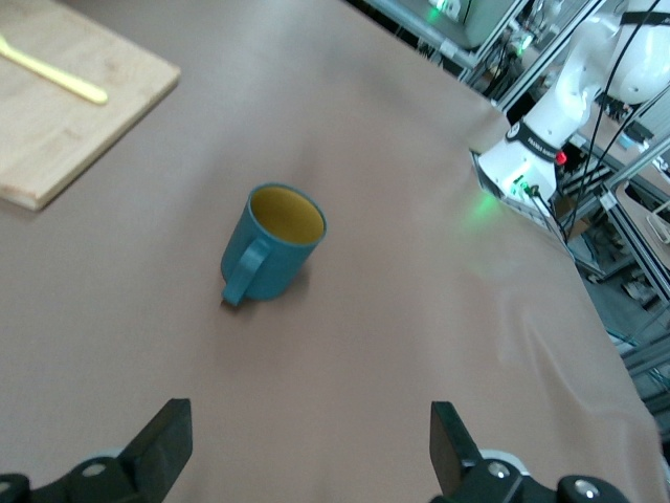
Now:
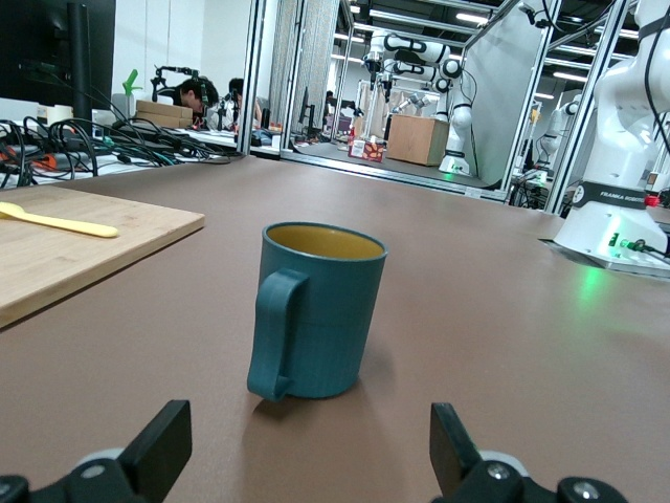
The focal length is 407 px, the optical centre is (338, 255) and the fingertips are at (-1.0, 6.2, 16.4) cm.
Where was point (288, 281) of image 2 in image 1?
[257, 257]
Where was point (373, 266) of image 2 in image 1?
[313, 246]
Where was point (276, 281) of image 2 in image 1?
[250, 257]
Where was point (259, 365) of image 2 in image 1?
[230, 289]
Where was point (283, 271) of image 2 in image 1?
[256, 244]
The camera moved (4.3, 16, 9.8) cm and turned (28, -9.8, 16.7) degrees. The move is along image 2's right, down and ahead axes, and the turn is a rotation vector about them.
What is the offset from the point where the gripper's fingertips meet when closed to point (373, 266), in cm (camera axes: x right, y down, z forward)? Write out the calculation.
Match in image 1: (313, 246)
Lens distortion: small
Without the rotation = (313, 246) rotated by (-28, 9.8, -16.7) degrees = (415, 456)
Disparity in y = 456 - 266 = 190 px
Pixels from centre = 456 - 255 = 201 px
Depth = (focal length * move down - pixels from centre * move ahead) / disparity = (407 * 16 - 201 * 9.8) / 190 = (6512 - 1969.8) / 190 = 4542.2 / 190 = 23.9 cm
Right of the camera = (x - centre x) * depth / focal length = (373 - 338) * 23.9 / 407 = 2.1 cm
Down from the camera = (y - centre y) * depth / focal length = (266 - 255) * 23.9 / 407 = 0.6 cm
Offset = (right, down, depth) - fingertips = (2.1, 0.6, 23.9) - (-1.0, 6.2, 16.4) = (3.1, -5.6, 7.5) cm
Is that point where the fingertips would close? no
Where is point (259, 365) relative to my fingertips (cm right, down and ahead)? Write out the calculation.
Match in image 1: (230, 289)
Lens distortion: small
Without the rotation = (230, 289) rotated by (-28, 9.8, -16.7) degrees = (338, 536)
Disparity in y = 536 - 365 = 171 px
Pixels from centre = 536 - 255 = 281 px
Depth = (focal length * move down - pixels from centre * move ahead) / disparity = (407 * 16 - 281 * 9.8) / 171 = (6512 - 2753.8) / 171 = 3758.2 / 171 = 22.0 cm
Right of the camera = (x - centre x) * depth / focal length = (259 - 338) * 22.0 / 407 = -4.3 cm
Down from the camera = (y - centre y) * depth / focal length = (365 - 255) * 22.0 / 407 = 5.9 cm
Offset = (right, down, depth) - fingertips = (-4.3, 5.9, 22.0) - (-1.0, 6.2, 16.4) = (-3.3, -0.3, 5.6) cm
Is that point where the fingertips would close? no
